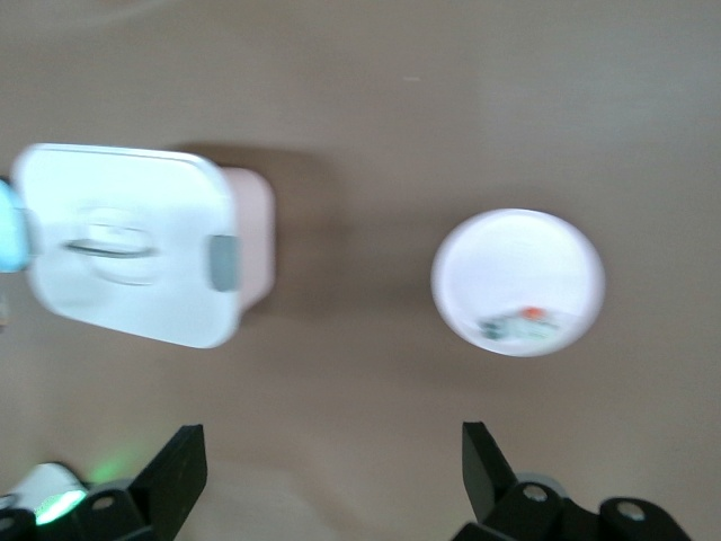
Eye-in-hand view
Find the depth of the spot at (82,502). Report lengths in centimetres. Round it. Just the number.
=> 10
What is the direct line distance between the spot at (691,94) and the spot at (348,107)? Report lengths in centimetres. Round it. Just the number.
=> 37
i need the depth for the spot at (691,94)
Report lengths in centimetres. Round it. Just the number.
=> 44
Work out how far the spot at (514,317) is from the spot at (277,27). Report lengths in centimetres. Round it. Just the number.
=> 48
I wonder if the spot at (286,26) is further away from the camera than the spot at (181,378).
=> no
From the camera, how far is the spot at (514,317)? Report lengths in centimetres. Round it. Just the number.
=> 53
